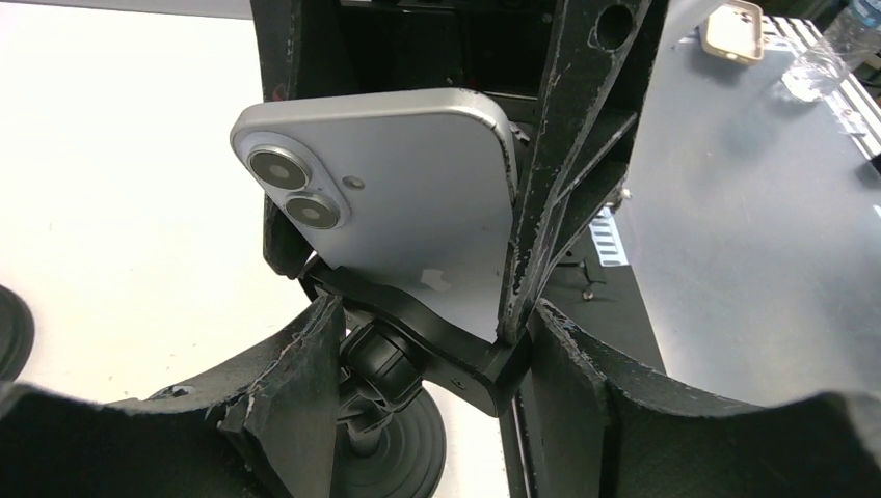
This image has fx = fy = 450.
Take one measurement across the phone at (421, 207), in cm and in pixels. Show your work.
True size ≈ 6.6 cm
Edges: (261, 186), (511, 220)
Size in the image = √((511 - 261)² + (220 - 186)²) = 252 px
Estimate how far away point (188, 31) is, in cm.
49.1
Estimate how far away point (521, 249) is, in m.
0.111
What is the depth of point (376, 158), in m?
0.104
